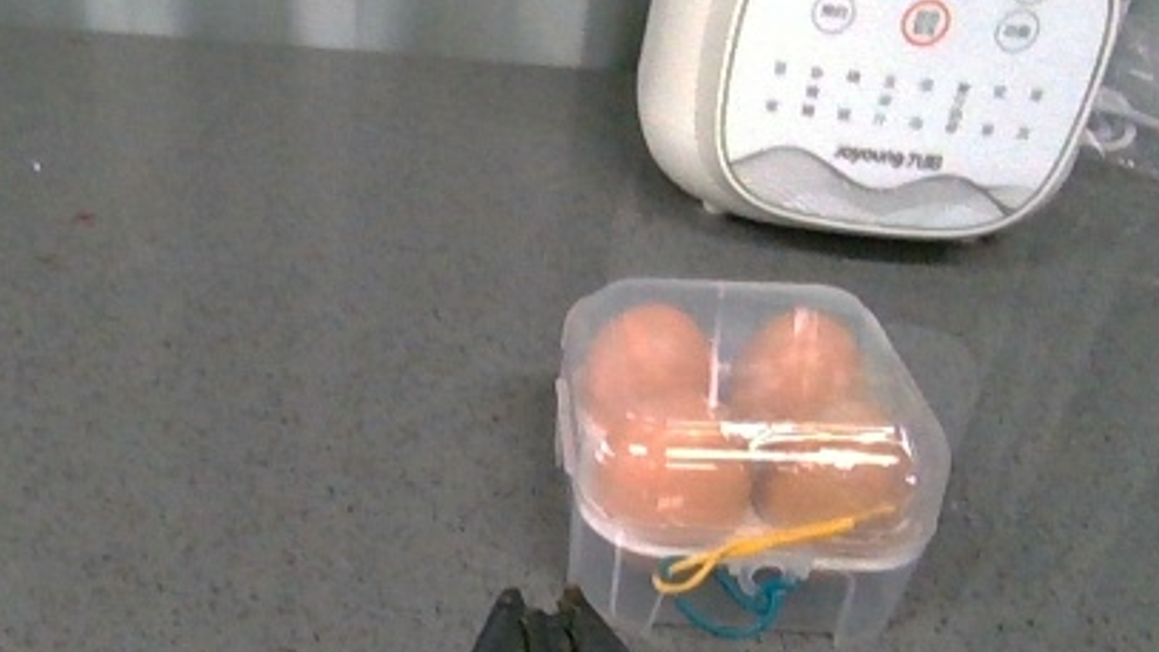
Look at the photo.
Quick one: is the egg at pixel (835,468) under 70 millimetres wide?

Yes.

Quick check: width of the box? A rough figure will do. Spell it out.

One hundred one millimetres.

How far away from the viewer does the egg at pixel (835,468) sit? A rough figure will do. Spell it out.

Two hundred ninety-one millimetres.

